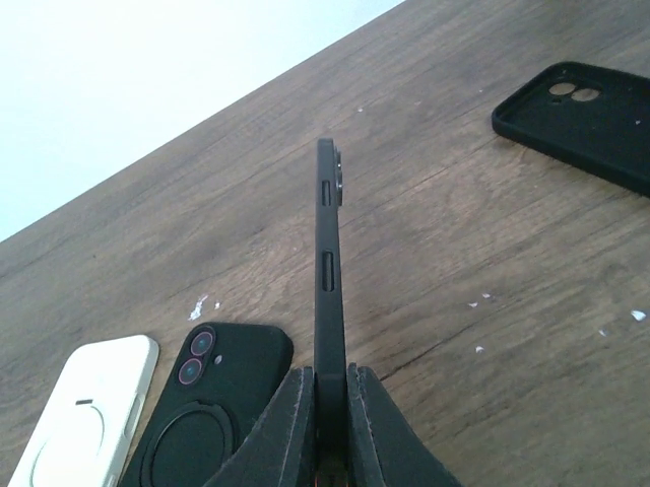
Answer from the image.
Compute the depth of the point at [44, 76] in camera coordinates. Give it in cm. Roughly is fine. About 40 cm.
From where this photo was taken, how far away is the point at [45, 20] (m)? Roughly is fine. About 0.38 m.
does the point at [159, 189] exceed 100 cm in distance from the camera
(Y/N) N.
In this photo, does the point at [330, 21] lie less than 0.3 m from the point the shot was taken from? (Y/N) N.
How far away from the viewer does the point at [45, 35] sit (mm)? About 382 mm.
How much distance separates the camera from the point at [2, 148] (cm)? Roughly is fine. About 43 cm.
